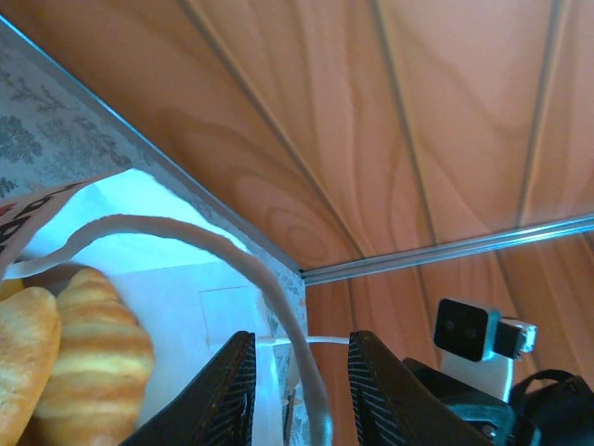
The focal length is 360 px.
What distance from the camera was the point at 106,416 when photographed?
20.7 centimetres

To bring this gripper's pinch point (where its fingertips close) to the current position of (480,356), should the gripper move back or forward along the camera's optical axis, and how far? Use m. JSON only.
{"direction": "forward", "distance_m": 0.167}

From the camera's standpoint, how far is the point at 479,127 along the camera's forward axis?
0.621m

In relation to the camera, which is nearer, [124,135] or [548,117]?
[124,135]

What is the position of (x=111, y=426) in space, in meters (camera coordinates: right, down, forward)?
(-0.108, 0.119, 0.208)

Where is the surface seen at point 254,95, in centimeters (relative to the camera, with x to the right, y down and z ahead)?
(-6.4, -19.0, 54.3)

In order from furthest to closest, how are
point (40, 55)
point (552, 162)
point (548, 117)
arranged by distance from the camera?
point (552, 162), point (548, 117), point (40, 55)

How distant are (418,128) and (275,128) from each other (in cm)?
24.5

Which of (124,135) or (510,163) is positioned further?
(510,163)

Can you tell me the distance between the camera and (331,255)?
1051mm

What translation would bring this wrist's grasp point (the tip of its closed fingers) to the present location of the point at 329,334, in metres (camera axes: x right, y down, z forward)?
(0.088, 0.289, 0.940)

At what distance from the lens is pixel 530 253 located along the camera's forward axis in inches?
36.58

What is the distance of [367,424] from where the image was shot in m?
0.080

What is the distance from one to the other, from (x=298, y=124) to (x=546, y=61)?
369 mm

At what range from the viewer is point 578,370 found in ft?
2.584

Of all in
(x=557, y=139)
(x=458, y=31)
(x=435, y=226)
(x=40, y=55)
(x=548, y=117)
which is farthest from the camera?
(x=435, y=226)

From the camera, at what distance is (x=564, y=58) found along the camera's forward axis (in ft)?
1.650

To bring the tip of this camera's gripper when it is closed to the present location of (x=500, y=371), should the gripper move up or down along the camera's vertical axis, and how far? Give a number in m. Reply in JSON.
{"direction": "down", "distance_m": 0.075}

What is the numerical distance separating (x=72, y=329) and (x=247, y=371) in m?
0.181

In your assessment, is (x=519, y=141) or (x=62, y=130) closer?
(x=62, y=130)

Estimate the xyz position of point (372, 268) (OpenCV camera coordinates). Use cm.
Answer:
(22.0, 13.7, 106.3)

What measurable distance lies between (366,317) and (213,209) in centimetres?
55.6

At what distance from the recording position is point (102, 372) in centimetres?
21.4

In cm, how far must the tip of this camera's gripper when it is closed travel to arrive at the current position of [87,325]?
18.0

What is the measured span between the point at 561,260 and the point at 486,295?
199mm

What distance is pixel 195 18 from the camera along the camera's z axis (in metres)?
0.434

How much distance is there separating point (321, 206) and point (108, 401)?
2.149ft
